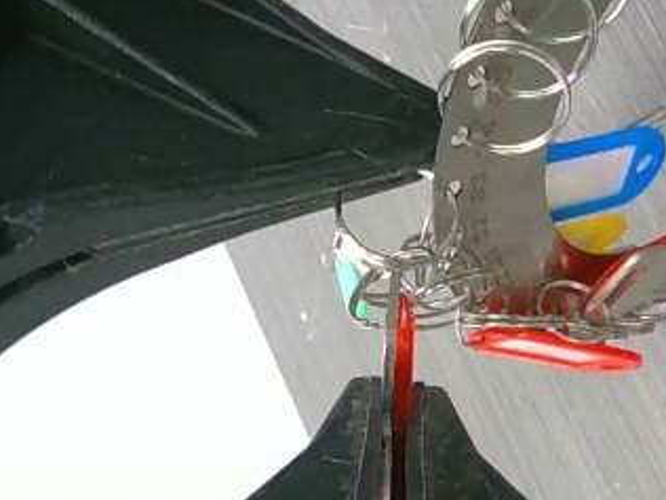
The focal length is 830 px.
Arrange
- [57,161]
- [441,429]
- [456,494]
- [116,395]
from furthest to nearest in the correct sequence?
[116,395], [57,161], [441,429], [456,494]

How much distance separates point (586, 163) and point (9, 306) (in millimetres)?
123

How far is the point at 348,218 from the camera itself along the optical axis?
611 millimetres

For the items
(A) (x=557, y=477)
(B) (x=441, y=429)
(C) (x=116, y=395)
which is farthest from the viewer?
(C) (x=116, y=395)

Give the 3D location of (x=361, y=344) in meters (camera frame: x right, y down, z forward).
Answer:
(0.023, 0.075, 0.652)

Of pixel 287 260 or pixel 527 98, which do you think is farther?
pixel 287 260

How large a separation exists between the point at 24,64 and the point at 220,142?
3.6cm

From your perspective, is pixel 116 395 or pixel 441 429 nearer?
pixel 441 429

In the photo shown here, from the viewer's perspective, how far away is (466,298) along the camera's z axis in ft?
0.563

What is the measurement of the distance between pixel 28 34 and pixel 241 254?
663mm

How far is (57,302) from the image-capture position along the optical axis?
15.4 cm

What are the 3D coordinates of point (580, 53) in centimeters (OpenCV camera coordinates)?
(4.5, -3.5, 14.8)

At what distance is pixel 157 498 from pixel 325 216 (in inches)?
12.91

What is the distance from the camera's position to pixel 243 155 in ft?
0.475

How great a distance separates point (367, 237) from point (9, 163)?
0.463 m

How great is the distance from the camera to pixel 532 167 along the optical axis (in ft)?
0.529

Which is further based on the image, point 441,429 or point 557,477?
point 557,477

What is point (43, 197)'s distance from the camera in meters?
0.129

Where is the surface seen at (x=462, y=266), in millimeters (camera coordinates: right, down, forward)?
(26, 4, 167)

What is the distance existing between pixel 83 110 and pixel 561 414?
0.385 meters

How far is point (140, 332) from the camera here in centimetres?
81.2

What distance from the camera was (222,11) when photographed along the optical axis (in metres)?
0.155

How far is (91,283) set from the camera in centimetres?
15.4
